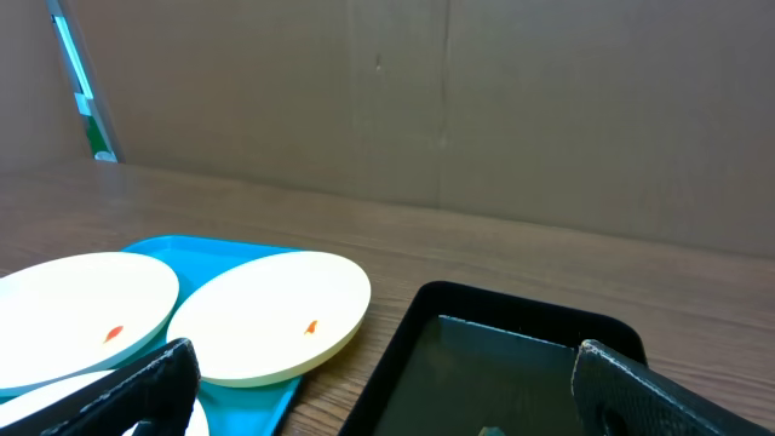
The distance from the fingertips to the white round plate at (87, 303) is 43.1 cm.
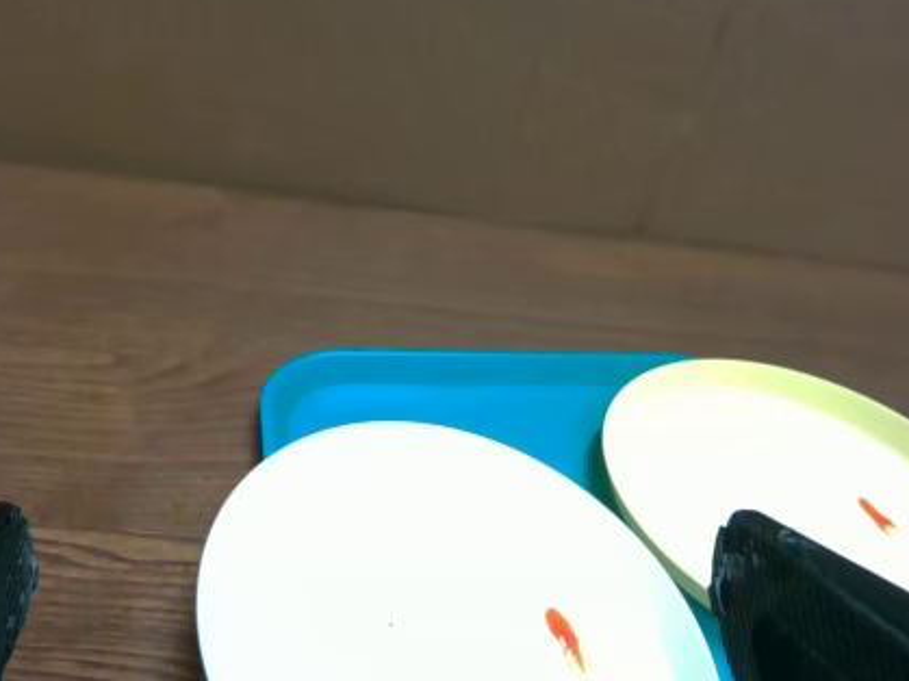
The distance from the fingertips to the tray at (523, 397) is 32.0 cm.
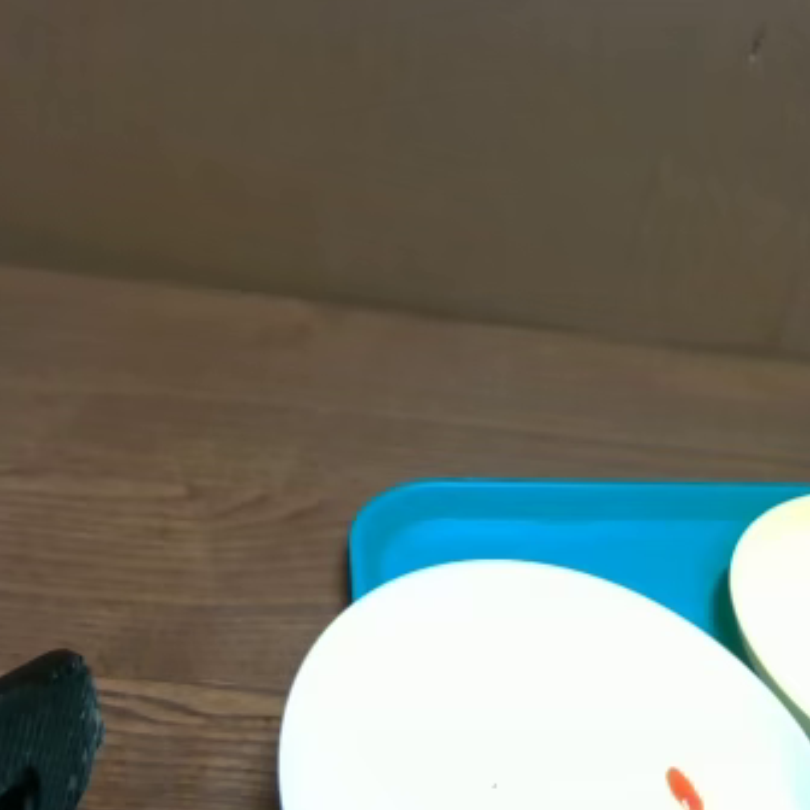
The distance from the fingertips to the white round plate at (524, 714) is 20.1 cm.
